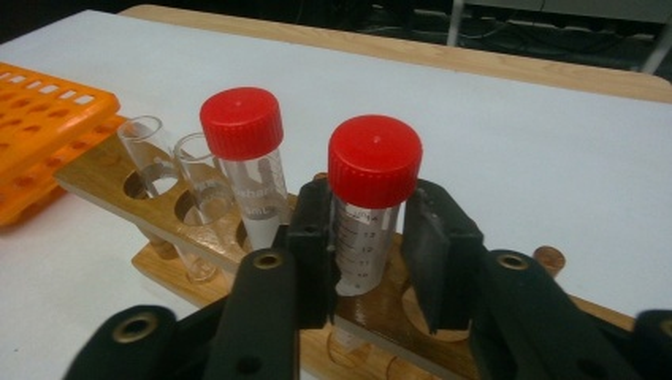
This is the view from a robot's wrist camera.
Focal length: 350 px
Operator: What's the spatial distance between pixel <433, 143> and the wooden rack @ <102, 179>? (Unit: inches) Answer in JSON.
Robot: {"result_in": 8.8}
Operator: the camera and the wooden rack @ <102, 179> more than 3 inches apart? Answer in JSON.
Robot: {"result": true}
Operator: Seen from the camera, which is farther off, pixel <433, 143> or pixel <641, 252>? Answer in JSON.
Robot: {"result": "pixel <433, 143>"}
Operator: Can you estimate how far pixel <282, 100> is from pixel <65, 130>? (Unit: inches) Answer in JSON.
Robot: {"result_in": 6.8}
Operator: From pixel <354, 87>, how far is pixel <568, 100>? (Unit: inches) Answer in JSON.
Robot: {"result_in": 7.6}
